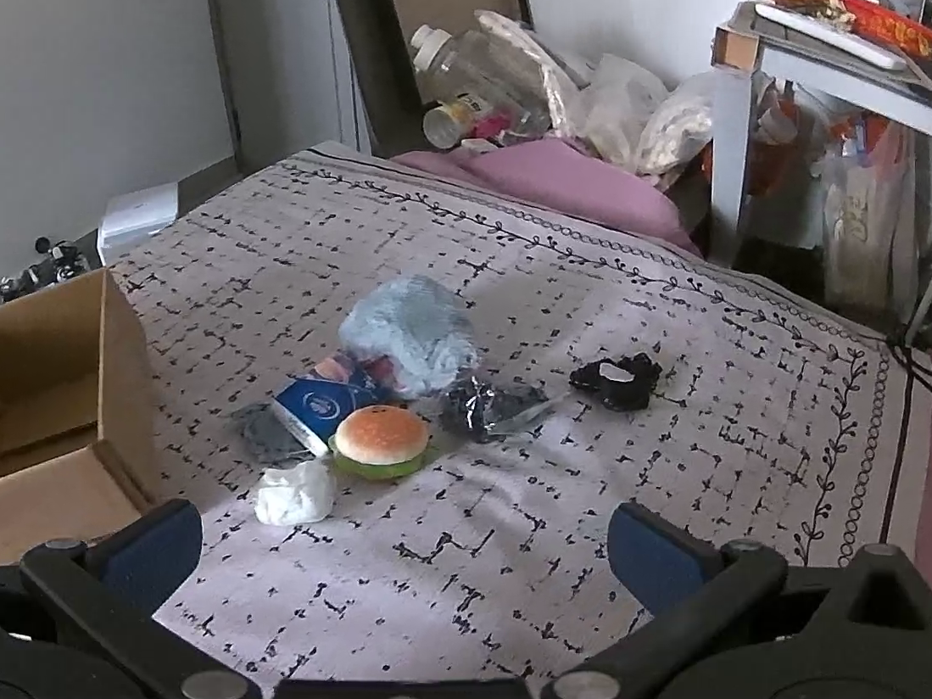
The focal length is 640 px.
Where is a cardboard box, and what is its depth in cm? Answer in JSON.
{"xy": [38, 435], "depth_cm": 46.2}
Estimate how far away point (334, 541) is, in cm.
36.2
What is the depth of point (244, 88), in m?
1.646
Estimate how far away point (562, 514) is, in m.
0.372
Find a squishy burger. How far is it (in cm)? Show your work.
Location: (382, 443)
Edge pixels: (333, 442), (427, 442)
Size in pixels = 427 − 333 = 94 px
Real size ≈ 6.1 cm
Depth = focal length × real size ÷ size in pixels = 640 × 6.1 ÷ 94 = 41.5 cm
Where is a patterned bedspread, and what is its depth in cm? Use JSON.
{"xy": [783, 431], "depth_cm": 40.4}
